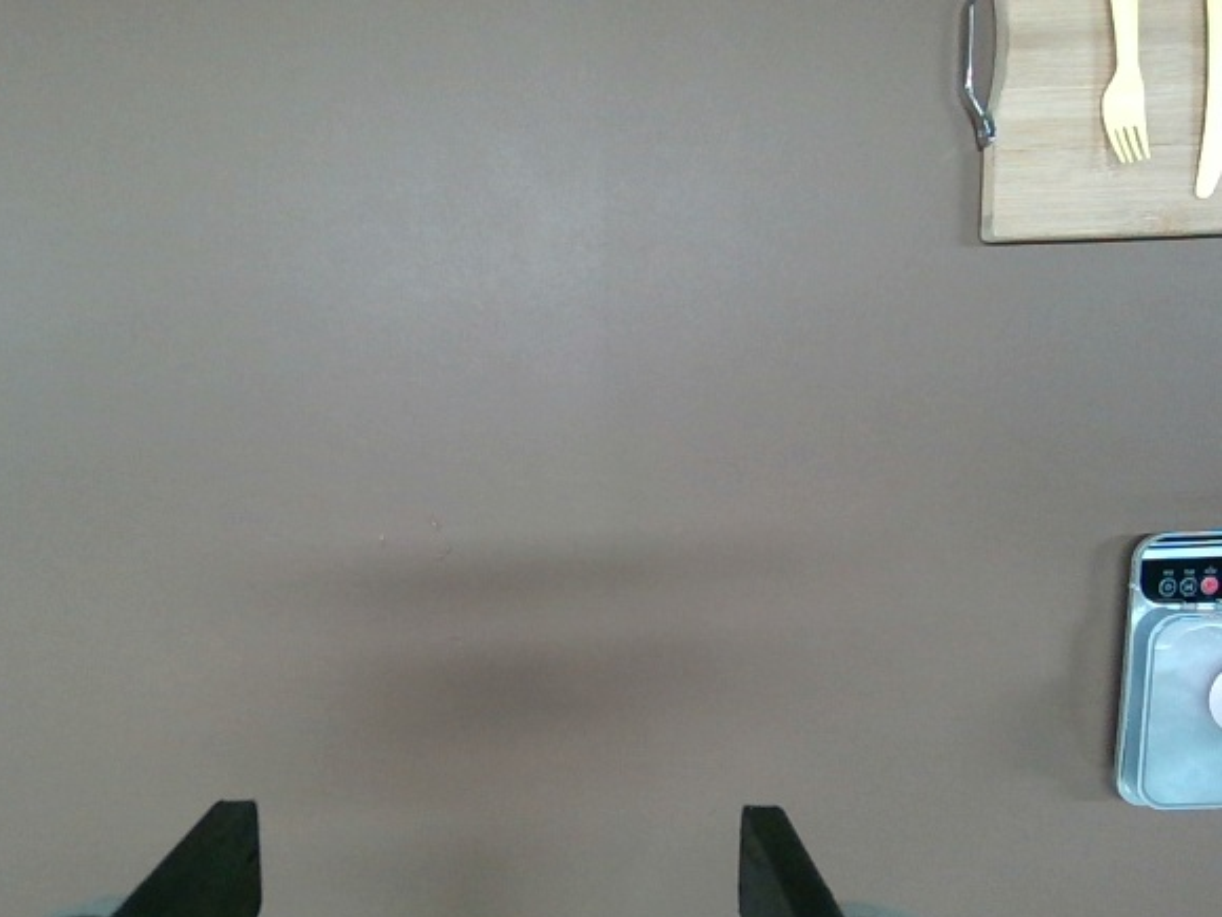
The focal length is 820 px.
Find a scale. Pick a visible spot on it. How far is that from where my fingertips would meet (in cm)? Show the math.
Where the fingertips would meet: pixel (503, 824), depth ≈ 16.4 cm
Scale: pixel (1172, 644), depth ≈ 55.2 cm
Forward = object depth − fingertip depth = 55.2 − 16.4 = 38.8 cm
Right of the fingertips ≈ 43.2 cm
Down from the fingertips ≈ 2.6 cm
Distance = √(forward² + right² + down²) = √(38.8² + 43.2² + 2.6²) = 58.1 cm
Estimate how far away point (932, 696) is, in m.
0.592
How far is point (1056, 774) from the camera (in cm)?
60.3
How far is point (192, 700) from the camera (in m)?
0.589
